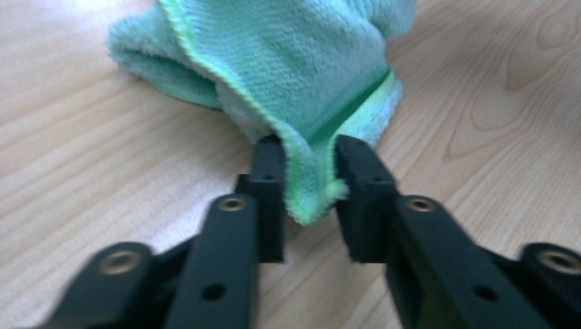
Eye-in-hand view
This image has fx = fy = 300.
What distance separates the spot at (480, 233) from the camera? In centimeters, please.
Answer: 12.4cm
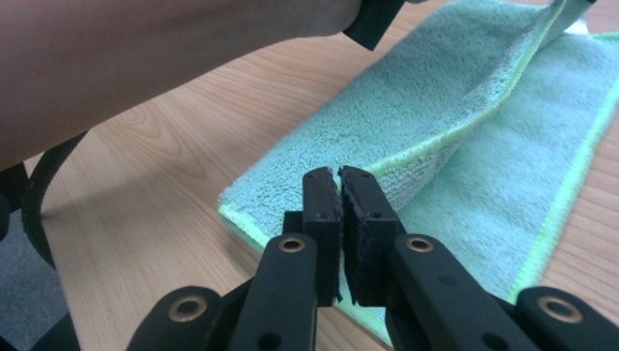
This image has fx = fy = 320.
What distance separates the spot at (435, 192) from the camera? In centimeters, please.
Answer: 16.1cm
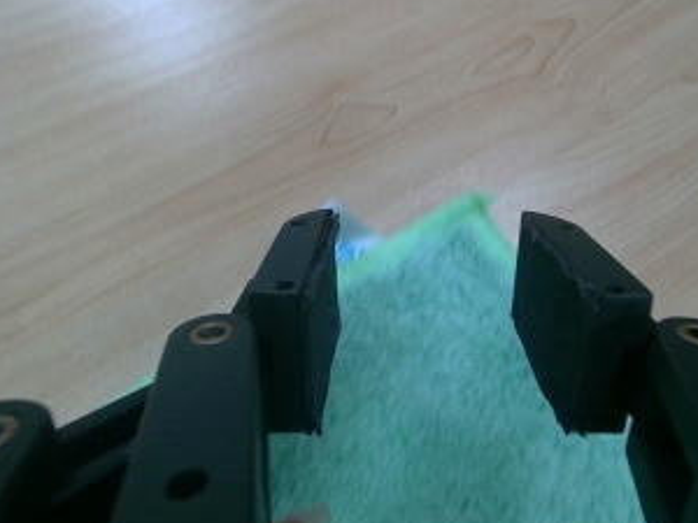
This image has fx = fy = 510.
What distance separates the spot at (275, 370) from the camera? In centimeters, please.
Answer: 8.3cm
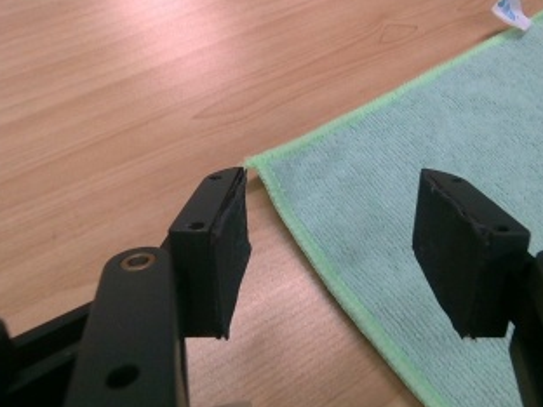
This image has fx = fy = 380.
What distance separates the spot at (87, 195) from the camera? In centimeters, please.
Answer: 18.3cm
